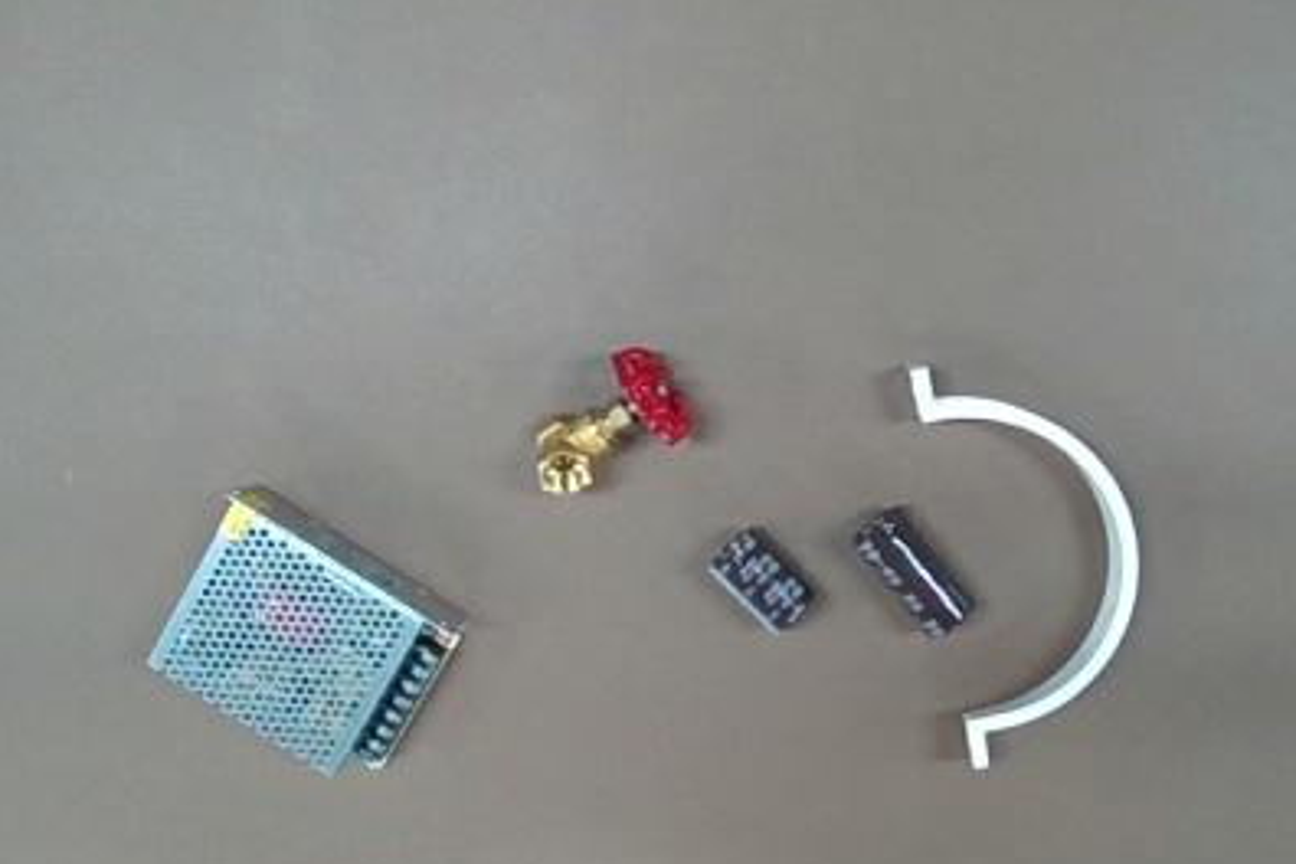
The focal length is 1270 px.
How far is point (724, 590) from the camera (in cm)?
64.0
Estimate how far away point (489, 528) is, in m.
0.644
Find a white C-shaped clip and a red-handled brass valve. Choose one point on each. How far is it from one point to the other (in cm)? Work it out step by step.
White C-shaped clip: at (940, 410), depth: about 59.3 cm
Red-handled brass valve: at (567, 443), depth: about 60.1 cm
Gap in the image plane: about 17.6 cm
Depth gap = 60.1 - 59.3 = 0.8 cm
Total distance = sqrt(gap in the image plane^2 + depth gap^2) = sqrt(17.6^2 + 0.8^2) = 17.6 cm
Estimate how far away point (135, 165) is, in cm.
62.3
